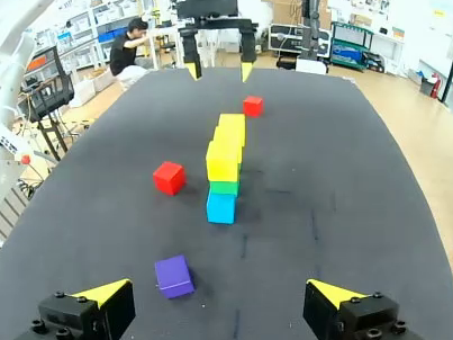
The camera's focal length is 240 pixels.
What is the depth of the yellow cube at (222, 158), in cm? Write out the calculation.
Actual size ≈ 3.8 cm
Opposite edges: (222, 143), (222, 180)
Size in pixels = 180 − 143 = 37 px
Depth = focal length × actual size ÷ size in pixels = 240 × 3.8 ÷ 37 = 24.6 cm
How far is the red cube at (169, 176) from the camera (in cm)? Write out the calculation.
Actual size ≈ 4.0 cm
Opposite edges: (163, 190), (176, 163)
Size in pixels = √((176 − 163)² + (190 − 163)²) = 30 px
Depth = focal length × actual size ÷ size in pixels = 240 × 4.0 ÷ 30 = 32.0 cm
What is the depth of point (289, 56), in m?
3.042
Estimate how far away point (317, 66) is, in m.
2.019
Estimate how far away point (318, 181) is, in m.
0.319
